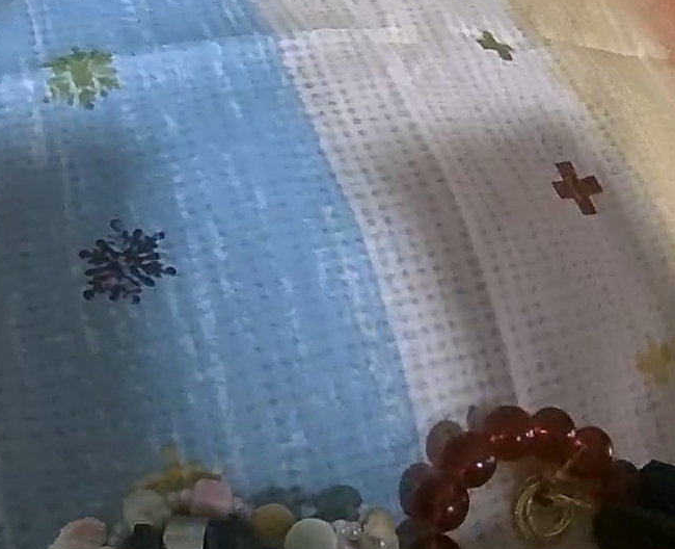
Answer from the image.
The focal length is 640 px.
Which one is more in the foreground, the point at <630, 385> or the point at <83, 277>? the point at <83, 277>
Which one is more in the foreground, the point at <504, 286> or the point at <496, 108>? the point at <504, 286>
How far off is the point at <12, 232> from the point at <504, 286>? 0.128 m
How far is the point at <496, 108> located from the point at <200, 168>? 0.101 m
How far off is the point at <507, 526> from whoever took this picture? 0.145 m
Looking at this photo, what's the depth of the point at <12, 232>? 0.142 m
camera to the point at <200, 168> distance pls 0.161 m
